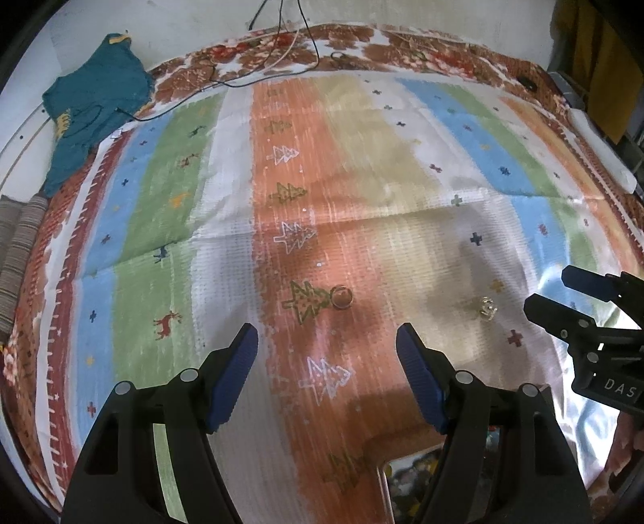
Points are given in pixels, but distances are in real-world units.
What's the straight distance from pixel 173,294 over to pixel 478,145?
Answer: 47.2cm.
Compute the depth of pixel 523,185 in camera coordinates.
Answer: 27.9cm.
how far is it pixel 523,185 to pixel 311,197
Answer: 32.5cm.
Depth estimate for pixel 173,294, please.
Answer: 20.5cm.
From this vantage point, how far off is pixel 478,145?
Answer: 31.7cm.
